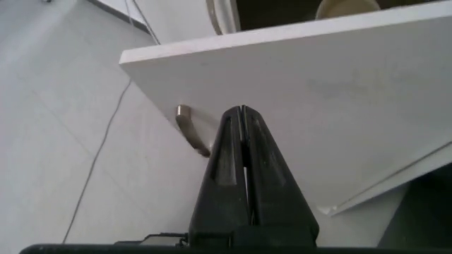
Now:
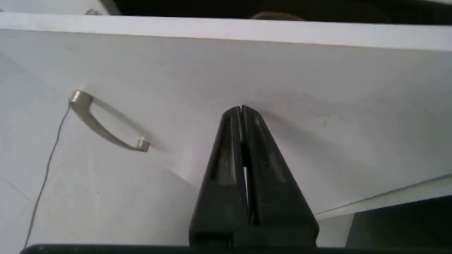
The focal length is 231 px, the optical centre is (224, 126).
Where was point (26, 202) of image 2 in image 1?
[87, 156]
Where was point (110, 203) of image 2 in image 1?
[155, 168]
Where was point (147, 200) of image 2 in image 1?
[188, 171]
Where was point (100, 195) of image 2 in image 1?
[148, 160]
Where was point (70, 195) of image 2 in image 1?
[122, 155]
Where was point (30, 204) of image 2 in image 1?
[90, 157]
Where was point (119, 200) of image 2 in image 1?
[163, 167]
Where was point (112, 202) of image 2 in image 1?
[157, 167]
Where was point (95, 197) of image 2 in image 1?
[143, 161]
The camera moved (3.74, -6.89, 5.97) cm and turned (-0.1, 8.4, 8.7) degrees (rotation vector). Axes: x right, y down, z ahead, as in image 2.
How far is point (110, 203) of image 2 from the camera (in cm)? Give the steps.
Same point in image 1: (155, 168)
Lens distortion: small
Without the rotation = (155, 168) rotated by (0.1, -8.4, -8.7) degrees = (124, 183)
Disparity in y = 183 - 203 = -20 px
Pixels from centre = 183 - 126 = 57 px
Depth = (focal length * move down - pixels from centre * move ahead) / disparity = (231 * (-6.89) - 57 * 5.97) / (-20) = (-1591.59 - 340.29) / (-20) = -1931.88 / (-20) = 96.6 cm
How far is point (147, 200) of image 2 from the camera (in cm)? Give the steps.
Same point in image 1: (188, 171)
Lens distortion: small
Without the rotation = (188, 171) rotated by (0.1, -8.4, -8.7) degrees = (160, 180)
Disparity in y = 180 - 200 = -20 px
Pixels from centre = 180 - 126 = 54 px
Depth = (focal length * move down - pixels from centre * move ahead) / disparity = (231 * (-6.89) - 54 * 5.97) / (-20) = (-1591.59 - 322.38) / (-20) = -1913.97 / (-20) = 95.7 cm
